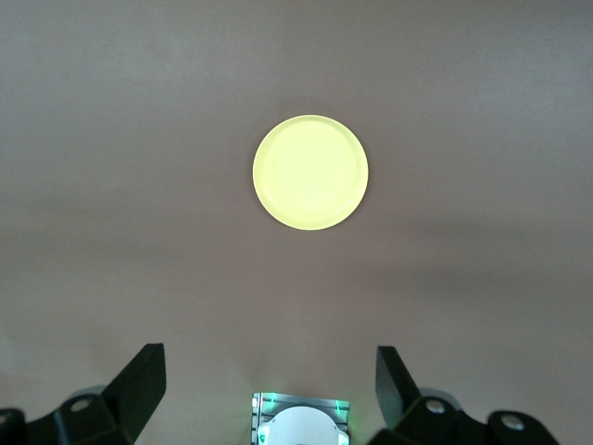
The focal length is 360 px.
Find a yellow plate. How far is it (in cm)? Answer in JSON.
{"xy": [309, 164], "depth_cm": 58.3}
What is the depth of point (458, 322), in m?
0.639
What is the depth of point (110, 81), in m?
0.572
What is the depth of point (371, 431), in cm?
70.9
